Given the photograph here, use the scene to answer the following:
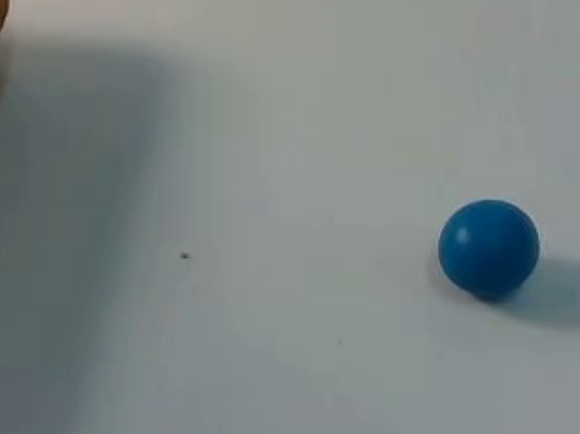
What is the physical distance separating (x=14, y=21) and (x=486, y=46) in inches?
10.43

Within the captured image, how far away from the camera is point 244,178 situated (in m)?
0.57

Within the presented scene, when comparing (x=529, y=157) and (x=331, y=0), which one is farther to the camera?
(x=331, y=0)

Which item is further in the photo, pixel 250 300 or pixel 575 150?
pixel 575 150

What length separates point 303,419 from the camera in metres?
0.47

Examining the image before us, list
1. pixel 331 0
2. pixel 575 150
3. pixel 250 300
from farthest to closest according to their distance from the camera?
pixel 331 0, pixel 575 150, pixel 250 300

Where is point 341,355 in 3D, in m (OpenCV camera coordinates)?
(0.022, 0.060, 0.491)

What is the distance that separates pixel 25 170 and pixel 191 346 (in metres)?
0.14

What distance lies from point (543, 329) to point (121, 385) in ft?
0.61

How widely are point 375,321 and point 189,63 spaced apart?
208mm

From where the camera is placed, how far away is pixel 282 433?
0.46m

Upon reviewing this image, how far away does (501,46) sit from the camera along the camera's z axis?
657mm

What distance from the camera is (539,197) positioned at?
0.57 metres

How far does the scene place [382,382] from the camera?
48.1 centimetres

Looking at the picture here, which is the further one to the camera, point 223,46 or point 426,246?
point 223,46

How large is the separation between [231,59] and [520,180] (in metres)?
0.17

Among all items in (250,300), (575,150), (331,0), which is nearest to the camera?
(250,300)

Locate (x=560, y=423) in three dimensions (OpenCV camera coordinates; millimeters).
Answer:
(111, 85, 467)

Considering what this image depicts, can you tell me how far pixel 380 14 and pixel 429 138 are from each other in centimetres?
11.2

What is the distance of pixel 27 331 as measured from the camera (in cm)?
49.7

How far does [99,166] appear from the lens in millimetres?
577

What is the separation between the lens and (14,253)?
1.743ft

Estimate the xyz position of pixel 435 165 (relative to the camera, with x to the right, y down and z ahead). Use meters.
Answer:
(0.073, -0.026, 0.583)
